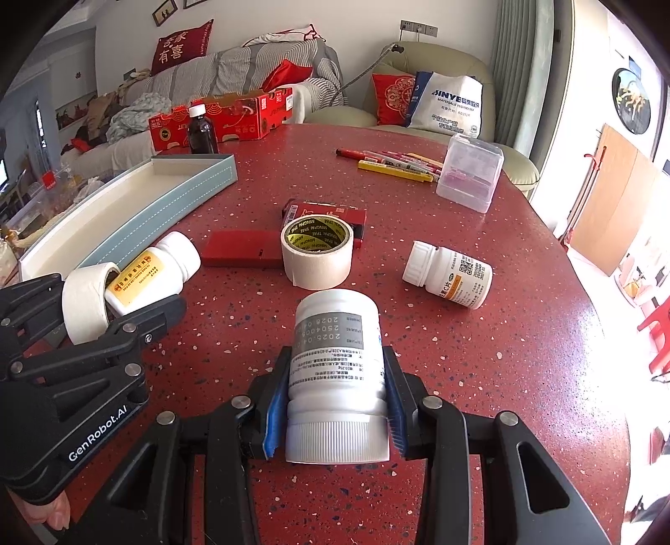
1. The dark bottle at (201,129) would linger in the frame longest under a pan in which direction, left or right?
Left
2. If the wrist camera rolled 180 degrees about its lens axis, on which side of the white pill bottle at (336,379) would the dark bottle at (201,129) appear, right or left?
Right
